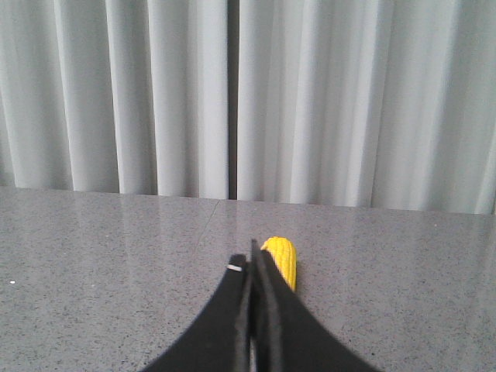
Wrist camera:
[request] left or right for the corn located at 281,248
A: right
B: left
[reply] A
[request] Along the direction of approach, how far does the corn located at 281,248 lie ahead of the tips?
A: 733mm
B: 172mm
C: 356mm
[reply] C
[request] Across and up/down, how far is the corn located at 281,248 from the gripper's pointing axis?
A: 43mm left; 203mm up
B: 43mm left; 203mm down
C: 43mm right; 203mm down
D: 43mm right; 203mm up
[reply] C
